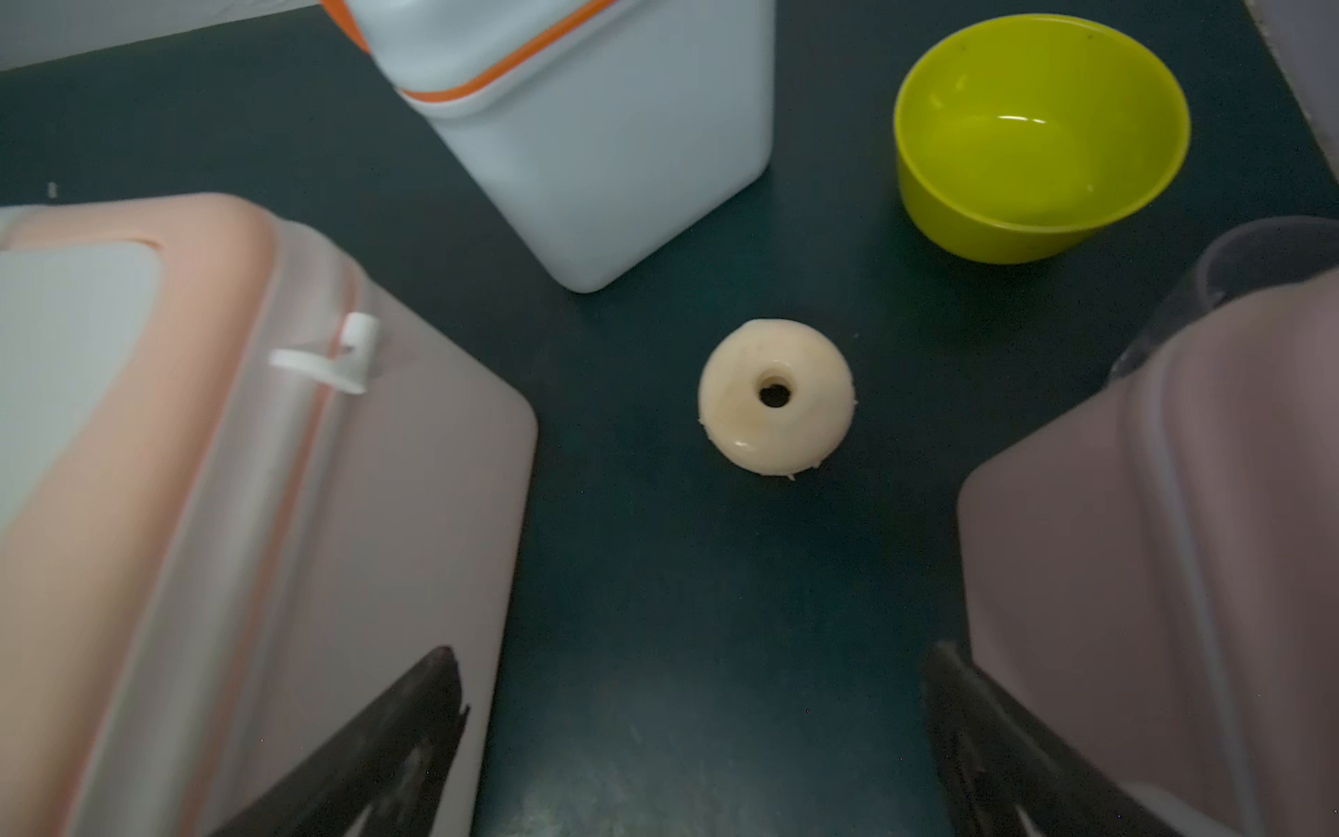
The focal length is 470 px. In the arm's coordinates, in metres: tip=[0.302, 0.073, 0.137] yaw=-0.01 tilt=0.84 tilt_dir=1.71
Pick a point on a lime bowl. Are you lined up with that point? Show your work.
Lime bowl: at (1036, 138)
Where the gripper would land, going straight down: (729, 638)
Gap right in the image ≈ 0.169 m
Gap up in the image ≈ 0.227 m
Image right, in the arm's axes = (cos(yaw), sin(yaw)) = (cos(-0.01), sin(-0.01)) = (1.000, -0.010)
Image up, in the arm's axes = (-sin(yaw), cos(yaw)) = (0.010, 1.000)
Move = gap right · image right + gap up · image up = 0.169 · (1.000, -0.010) + 0.227 · (0.010, 1.000) = (0.171, 0.225) m
New position = tip + move = (0.302, 0.073) + (0.171, 0.225) = (0.473, 0.298) m
Length of the move = √(0.171² + 0.225²) = 0.283 m
Lined up (within 0.02 m)? 0.283 ≥ 0.02, so no
